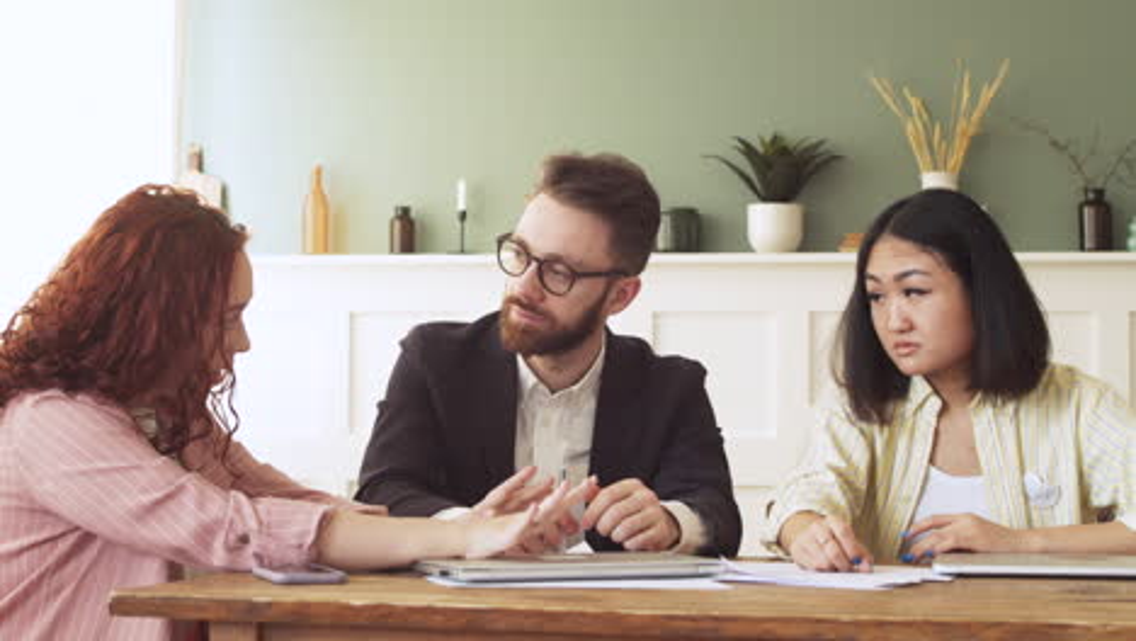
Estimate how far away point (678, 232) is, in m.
4.91
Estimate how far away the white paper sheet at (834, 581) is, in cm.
167.8
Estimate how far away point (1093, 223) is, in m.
4.76
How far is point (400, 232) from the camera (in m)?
5.08
